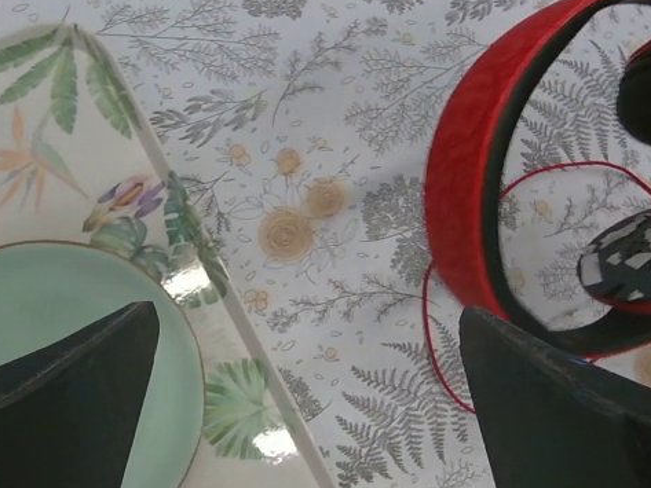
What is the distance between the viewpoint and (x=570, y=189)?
1.495 feet

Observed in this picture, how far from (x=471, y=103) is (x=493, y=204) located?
0.04 metres

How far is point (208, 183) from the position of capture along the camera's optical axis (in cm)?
39.3

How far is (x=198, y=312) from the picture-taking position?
37.4 cm

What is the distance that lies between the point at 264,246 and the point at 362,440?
15.9 cm

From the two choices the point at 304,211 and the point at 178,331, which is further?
the point at 304,211

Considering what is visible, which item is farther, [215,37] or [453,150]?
[215,37]

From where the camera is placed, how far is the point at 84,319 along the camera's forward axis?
344mm

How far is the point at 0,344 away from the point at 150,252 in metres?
0.11

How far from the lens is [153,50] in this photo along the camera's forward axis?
39.7 centimetres

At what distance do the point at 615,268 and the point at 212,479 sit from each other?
28.4cm

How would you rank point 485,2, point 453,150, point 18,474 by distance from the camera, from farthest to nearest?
point 485,2 → point 453,150 → point 18,474

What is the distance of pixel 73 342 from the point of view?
110 millimetres

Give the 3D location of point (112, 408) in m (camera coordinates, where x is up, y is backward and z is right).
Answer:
(-0.037, -0.117, -0.047)

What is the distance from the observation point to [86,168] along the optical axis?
1.217 feet

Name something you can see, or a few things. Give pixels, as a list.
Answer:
- band (474, 167)

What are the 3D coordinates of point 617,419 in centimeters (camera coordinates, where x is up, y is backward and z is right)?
(-2.4, -7.5, 4.0)

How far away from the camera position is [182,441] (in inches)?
13.39
